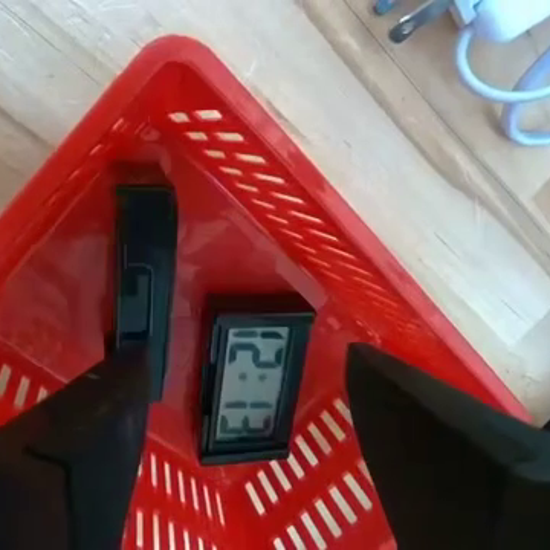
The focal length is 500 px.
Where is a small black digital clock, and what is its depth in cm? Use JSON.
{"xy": [251, 384], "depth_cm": 17.1}
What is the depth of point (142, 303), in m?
0.14
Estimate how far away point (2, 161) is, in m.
0.14
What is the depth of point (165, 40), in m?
0.09
